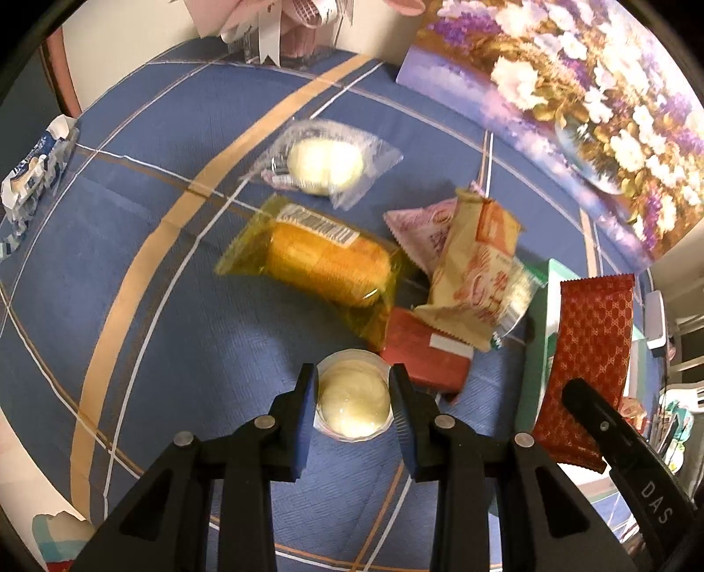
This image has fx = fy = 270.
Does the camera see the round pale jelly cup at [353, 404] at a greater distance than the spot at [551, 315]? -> no
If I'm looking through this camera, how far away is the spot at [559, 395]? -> In camera coordinates, the spot at [559, 395] has a depth of 12.0 cm.
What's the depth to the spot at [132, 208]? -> Seen from the camera, the spot at [132, 208] lies at a depth of 16.8 cm.
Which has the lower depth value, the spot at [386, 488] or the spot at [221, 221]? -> Between the spot at [386, 488] and the spot at [221, 221], the one more in the foreground is the spot at [386, 488].
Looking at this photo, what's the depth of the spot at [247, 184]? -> From where the picture was taken, the spot at [247, 184] is about 19.5 cm away.
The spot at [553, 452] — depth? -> The camera sees the spot at [553, 452] at a depth of 10.8 cm.
